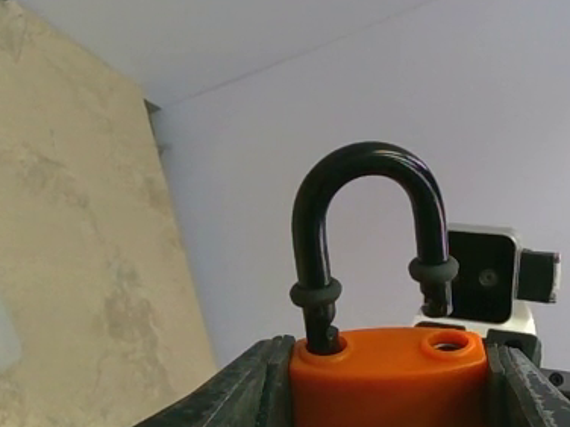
- point (331,259) distance from viewpoint (meters): 0.78
- d(point (543,103), point (278,121)) (meters): 0.33
- far object point (278,121) vs point (134,224): point (278,121)
- extra camera distance point (53,285) compared to point (159,426) (meters): 0.45
- camera range to point (476,400) (meters): 0.13
- depth to point (543,103) (meters): 0.73
- point-to-point distance point (159,426)–point (331,259) (meters): 0.69
- direct distance point (53,285)–point (134,224) (meters): 0.16
